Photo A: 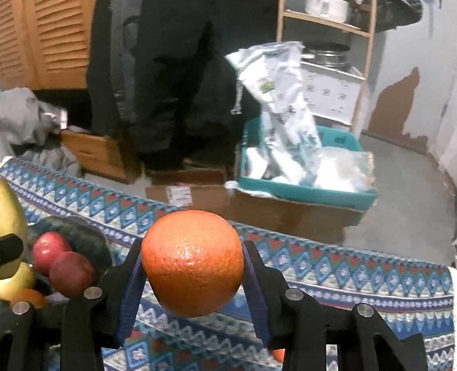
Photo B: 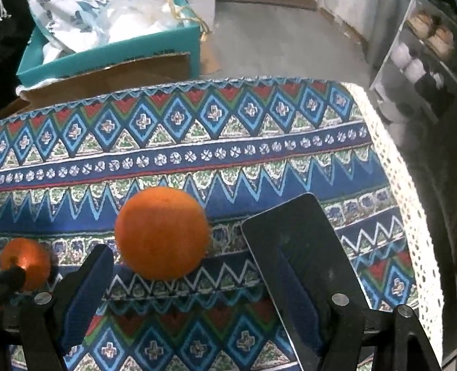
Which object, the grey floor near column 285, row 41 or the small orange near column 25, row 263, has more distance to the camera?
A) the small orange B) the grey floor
B)
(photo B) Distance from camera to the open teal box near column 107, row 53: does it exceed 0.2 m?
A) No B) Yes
B)
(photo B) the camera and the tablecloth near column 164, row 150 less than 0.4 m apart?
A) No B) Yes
B)
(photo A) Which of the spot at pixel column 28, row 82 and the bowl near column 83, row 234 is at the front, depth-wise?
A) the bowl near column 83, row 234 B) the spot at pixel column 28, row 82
A)
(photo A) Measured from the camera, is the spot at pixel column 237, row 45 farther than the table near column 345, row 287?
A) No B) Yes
B)
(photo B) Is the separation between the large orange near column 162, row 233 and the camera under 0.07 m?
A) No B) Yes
A)
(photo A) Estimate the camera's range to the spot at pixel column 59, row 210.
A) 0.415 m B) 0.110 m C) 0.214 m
A)
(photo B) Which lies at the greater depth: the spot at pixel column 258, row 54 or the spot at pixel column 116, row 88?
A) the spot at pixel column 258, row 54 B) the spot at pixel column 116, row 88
A)
